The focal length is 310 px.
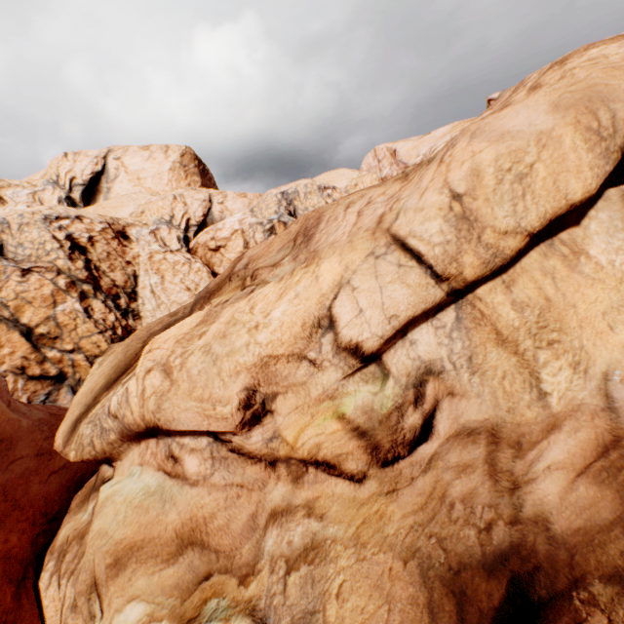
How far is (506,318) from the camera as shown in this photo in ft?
20.1

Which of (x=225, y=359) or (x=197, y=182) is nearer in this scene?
(x=225, y=359)

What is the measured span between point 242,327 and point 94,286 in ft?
95.1

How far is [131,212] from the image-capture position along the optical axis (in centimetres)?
3903

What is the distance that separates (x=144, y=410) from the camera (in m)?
6.25

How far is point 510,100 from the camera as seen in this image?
7.88m

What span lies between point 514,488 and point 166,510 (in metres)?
7.11

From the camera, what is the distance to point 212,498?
6.67m

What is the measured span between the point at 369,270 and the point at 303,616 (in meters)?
6.71

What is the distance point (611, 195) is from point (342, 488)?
8.49m

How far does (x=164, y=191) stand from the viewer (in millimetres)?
61469

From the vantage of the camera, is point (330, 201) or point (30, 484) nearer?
point (30, 484)

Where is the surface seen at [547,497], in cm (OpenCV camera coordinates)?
(414, 327, 549)

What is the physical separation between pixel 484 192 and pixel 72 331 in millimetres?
31463

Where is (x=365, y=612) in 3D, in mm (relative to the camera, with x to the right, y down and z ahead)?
(954, 5400, 5602)

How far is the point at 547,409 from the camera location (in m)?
5.64

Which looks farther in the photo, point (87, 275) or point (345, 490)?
point (87, 275)

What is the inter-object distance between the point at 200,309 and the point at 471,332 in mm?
8119

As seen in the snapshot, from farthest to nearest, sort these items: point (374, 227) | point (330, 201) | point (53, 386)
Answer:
1. point (330, 201)
2. point (53, 386)
3. point (374, 227)

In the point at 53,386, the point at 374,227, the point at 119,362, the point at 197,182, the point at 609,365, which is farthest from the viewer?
the point at 197,182

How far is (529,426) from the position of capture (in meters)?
5.73

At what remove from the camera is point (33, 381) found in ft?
84.7

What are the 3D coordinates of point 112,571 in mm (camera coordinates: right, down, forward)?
(-4166, 5430, 6520)
